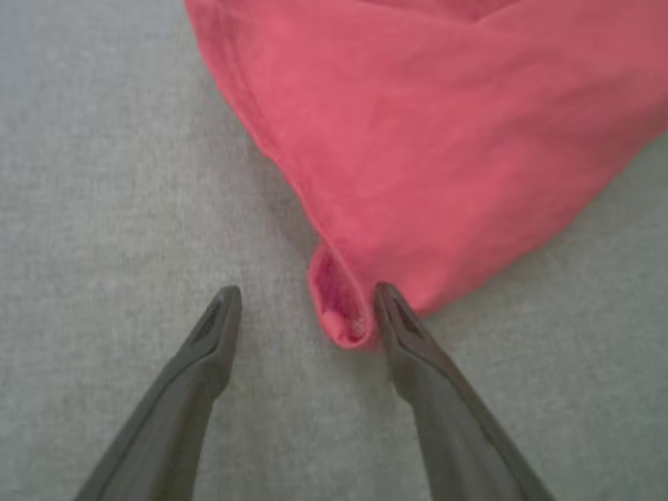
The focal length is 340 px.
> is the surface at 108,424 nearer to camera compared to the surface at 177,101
yes
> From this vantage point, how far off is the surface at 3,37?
14.2 centimetres
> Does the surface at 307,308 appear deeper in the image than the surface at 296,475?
yes
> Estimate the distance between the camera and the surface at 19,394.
8.1 centimetres
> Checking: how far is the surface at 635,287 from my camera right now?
14.9 centimetres
